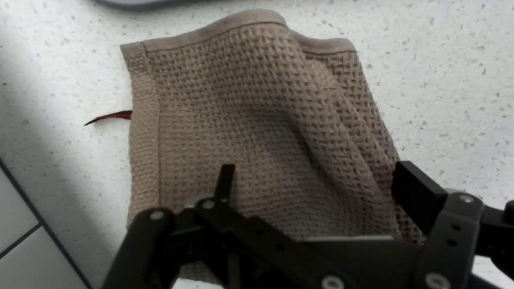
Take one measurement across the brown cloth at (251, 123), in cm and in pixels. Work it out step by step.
Real size ≈ 15.0 cm
Opposite edges: (131, 120), (385, 127)
Size in pixels = √((385 - 131)² + (127 - 120)²) = 254 px
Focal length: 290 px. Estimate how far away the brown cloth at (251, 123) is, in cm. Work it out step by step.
Distance from the camera = focal length × real size / size in pixels = 290 × 15.0 / 254 = 17.1 cm
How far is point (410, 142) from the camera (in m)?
0.184
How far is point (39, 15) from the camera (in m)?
0.189
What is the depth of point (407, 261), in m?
0.083
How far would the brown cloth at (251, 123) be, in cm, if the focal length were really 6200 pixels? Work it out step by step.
Distance from the camera = focal length × real size / size in pixels = 6200 × 15.0 / 254 = 366.1 cm
